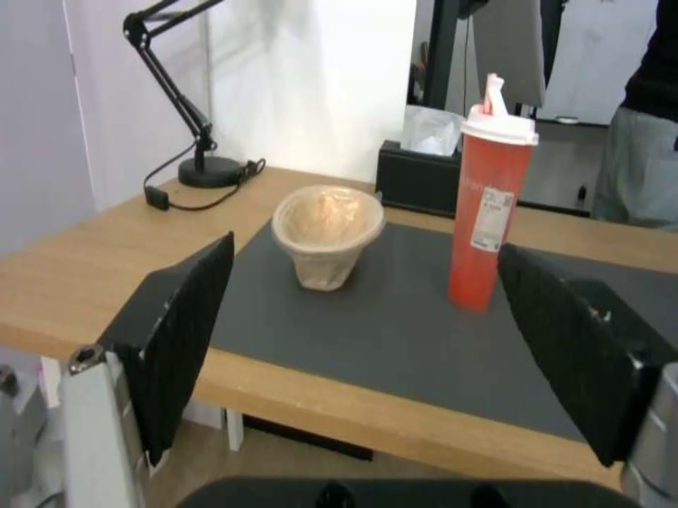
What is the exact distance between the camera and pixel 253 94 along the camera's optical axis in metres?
0.93

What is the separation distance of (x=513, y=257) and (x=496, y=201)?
315 millimetres

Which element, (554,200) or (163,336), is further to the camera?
(554,200)

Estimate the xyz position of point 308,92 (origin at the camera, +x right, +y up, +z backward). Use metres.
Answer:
(-0.074, 0.317, -0.898)

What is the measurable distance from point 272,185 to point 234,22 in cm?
35.4

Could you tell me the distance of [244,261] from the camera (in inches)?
20.14

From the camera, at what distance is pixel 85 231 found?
1.811 feet

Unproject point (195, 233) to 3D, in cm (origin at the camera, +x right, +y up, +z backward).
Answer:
(-23.9, 2.4, -57.5)

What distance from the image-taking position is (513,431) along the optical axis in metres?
0.30

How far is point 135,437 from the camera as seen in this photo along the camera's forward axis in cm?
7.3

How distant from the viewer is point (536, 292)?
105 mm

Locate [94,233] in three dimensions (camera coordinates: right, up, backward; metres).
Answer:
(-0.391, 0.023, -0.546)

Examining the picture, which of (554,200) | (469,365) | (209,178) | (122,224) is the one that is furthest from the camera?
(554,200)

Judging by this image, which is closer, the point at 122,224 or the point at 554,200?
the point at 122,224

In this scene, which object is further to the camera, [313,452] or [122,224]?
[313,452]

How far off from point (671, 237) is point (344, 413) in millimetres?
882

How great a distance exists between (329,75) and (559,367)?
86.6 cm

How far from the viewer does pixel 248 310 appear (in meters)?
0.42

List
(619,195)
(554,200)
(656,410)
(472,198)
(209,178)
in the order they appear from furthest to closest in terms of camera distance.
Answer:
1. (554,200)
2. (619,195)
3. (209,178)
4. (472,198)
5. (656,410)

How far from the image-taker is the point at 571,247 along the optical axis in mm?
665

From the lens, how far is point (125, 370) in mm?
75

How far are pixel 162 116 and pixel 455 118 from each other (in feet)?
2.57

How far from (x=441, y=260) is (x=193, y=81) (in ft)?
2.45
